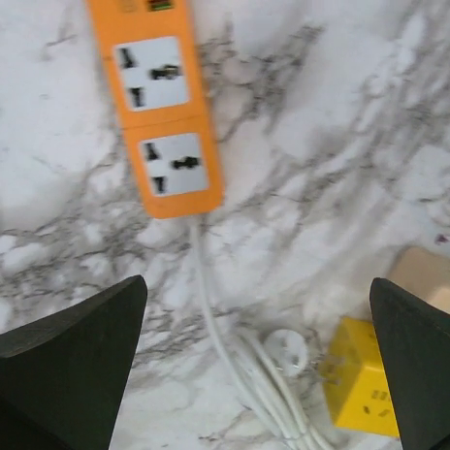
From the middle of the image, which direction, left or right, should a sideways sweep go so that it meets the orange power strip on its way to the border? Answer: left
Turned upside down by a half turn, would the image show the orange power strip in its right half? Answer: yes
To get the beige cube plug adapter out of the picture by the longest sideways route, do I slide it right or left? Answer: left
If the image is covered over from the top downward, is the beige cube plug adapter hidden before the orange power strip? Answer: no
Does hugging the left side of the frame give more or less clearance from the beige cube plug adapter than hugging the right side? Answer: more
